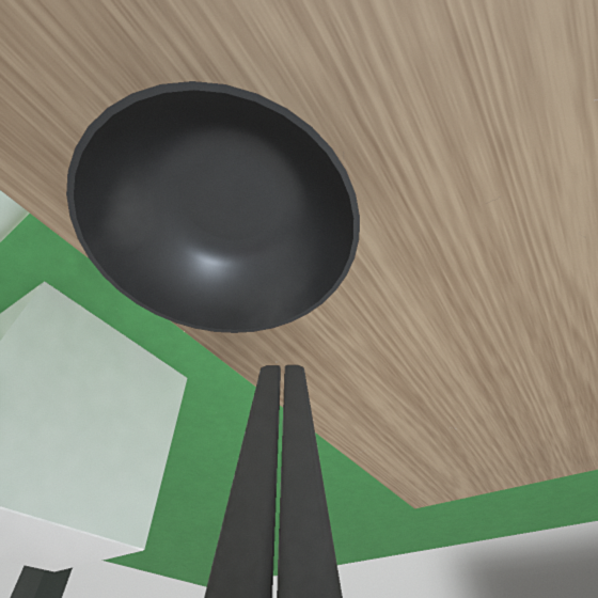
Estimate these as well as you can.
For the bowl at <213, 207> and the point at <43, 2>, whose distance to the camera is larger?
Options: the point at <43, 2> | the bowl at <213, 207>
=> the bowl at <213, 207>
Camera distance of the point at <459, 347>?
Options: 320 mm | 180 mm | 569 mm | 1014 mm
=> 320 mm
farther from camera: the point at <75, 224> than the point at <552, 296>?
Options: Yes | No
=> No
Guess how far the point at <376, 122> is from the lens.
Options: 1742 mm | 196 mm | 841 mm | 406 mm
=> 196 mm
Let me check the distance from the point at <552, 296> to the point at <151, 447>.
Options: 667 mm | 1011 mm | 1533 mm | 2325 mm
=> 1533 mm
